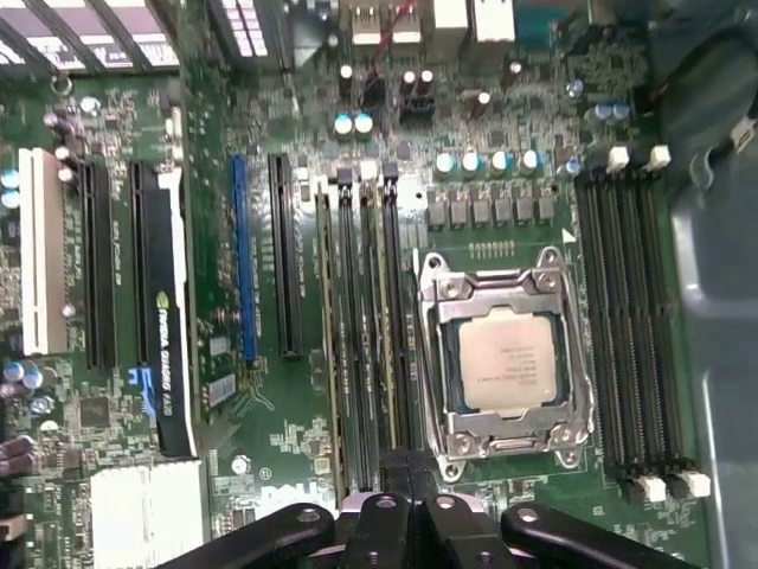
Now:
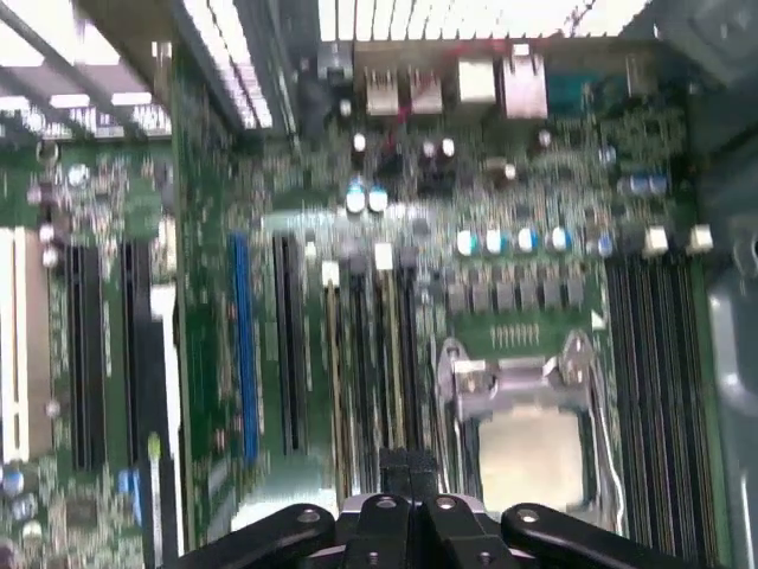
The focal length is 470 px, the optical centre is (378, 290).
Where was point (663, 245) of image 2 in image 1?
[625, 161]
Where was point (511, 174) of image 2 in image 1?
[485, 100]
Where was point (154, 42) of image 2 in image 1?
out of view
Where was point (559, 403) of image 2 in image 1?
[533, 308]
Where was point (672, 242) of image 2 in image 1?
[632, 157]
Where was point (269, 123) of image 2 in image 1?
[264, 54]
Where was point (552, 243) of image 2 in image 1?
[524, 164]
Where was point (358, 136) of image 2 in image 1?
[345, 66]
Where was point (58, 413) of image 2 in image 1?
[73, 315]
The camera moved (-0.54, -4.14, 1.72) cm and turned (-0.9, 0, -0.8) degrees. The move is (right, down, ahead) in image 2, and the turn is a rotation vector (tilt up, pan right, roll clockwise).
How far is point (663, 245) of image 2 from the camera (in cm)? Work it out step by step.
In image 1: (625, 161)
Lens distortion: small
With the camera's turn undone = (625, 161) rotated by (0.9, 0, 0.8) degrees = (628, 157)
Shift in y = 157 - 245 = -88 px
Pixels from centre = 157 - 290 = -133 px
Depth = (focal length · move down - pixels from centre · move ahead) / shift = (470 · (-4.14) - (-133) · 1.72) / (-88) = (-1945.8 - (-228.76)) / (-88) = -1717.04 / (-88) = 19.5 cm
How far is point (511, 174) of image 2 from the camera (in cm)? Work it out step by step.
In image 1: (485, 100)
Lens distortion: small
With the camera's turn undone = (485, 100) rotated by (0.9, 0, 0.8) degrees = (488, 93)
Shift in y = 93 - 174 = -81 px
Pixels from centre = 93 - 290 = -197 px
Depth = (focal length · move down - pixels from centre · move ahead) / shift = (470 · (-4.14) - (-197) · 1.72) / (-81) = (-1945.8 - (-338.84)) / (-81) = -1606.96 / (-81) = 19.8 cm
